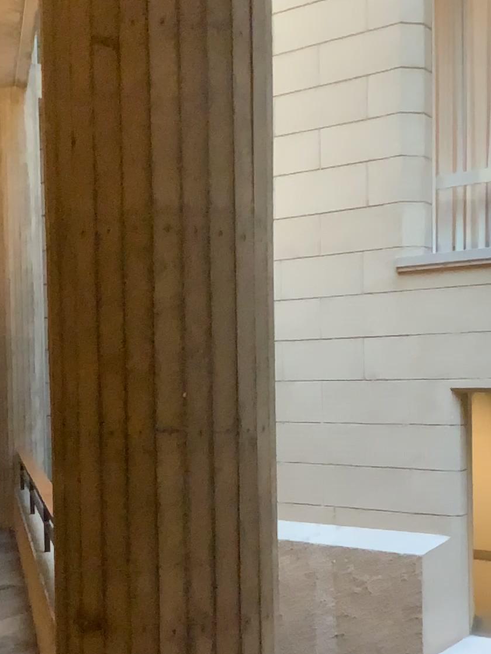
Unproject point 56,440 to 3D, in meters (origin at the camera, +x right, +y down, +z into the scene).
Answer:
(-0.43, 0.26, 2.10)

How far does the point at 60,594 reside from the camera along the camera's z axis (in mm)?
2039

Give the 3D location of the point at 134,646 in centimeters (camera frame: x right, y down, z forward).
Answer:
(-24, 69, 195)

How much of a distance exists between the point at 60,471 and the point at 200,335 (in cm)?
45

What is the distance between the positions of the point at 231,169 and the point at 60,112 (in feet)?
1.31

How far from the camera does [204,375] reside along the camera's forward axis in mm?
1996

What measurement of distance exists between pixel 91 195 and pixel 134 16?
1.26 feet

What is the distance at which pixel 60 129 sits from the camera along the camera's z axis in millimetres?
2072

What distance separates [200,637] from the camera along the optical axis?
6.46 ft

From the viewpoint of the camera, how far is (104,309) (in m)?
2.01

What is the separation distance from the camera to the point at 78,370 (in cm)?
203

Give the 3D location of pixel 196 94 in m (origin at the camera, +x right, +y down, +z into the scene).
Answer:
(-0.11, -0.49, 2.03)

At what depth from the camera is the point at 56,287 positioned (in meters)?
2.08

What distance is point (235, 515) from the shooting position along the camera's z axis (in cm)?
203

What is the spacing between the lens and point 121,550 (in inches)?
77.7
